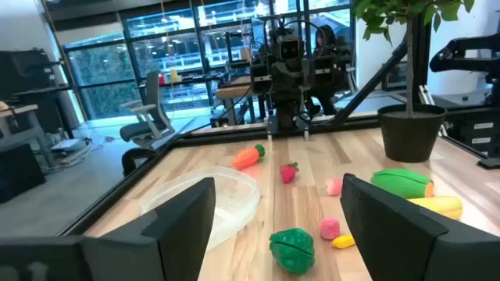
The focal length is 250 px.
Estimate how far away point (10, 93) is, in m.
3.247
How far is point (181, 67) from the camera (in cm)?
447.7
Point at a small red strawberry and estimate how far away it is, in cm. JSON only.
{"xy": [289, 170], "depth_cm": 49.8}
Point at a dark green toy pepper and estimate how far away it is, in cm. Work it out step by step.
Location: (292, 242)
Opposite edges: (271, 253), (313, 250)
Size in pixels = sqrt((313 - 271)^2 + (253 - 250)^2) = 42 px
Real size: about 4.9 cm
Depth = focal length * real size / size in pixels = 250 * 4.9 / 42 = 29.2 cm
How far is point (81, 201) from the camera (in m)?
2.313
